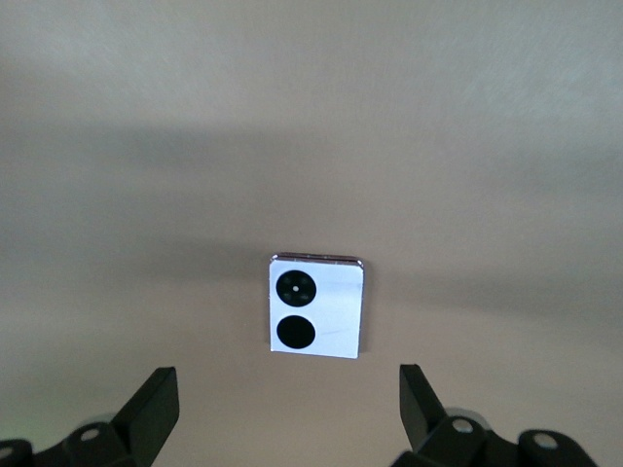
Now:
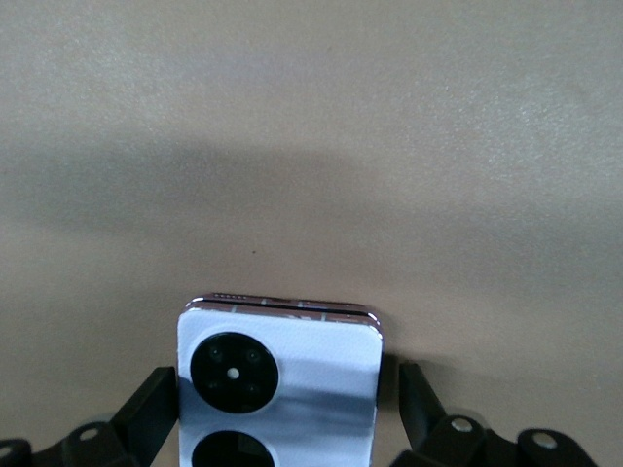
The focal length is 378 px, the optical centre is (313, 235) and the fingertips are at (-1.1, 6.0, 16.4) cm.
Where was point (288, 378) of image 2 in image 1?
[321, 290]
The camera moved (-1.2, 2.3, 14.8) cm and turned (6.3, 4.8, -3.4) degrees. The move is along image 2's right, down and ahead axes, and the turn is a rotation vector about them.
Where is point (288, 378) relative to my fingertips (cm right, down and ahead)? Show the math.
Same point in image 1: (321, 290)
Lens distortion: small
Corrected for the turn = (321, 290) rotated by (-6.3, -4.8, 3.4) degrees = (284, 333)
Disparity in y = 333 - 378 = -45 px
Pixels from centre = 333 - 235 = 98 px
Depth = (focal length * move down - pixels from centre * move ahead) / disparity = (378 * 2.3 - 98 * 14.8) / (-45) = (869.4 - 1450.4) / (-45) = -581 / (-45) = 12.9 cm
Right of the camera = (x - centre x) * depth / focal length = (288 - 313) * 12.9 / 378 = -0.9 cm
Down from the camera = (y - centre y) * depth / focal length = (378 - 235) * 12.9 / 378 = 4.9 cm
From the fingertips = (right, down, depth) - fingertips = (-0.9, 4.9, 12.9) - (-1.1, 6.0, 16.4) = (0.2, -1.1, -3.5) cm
If I closed now, would that point be between the fingertips? maybe
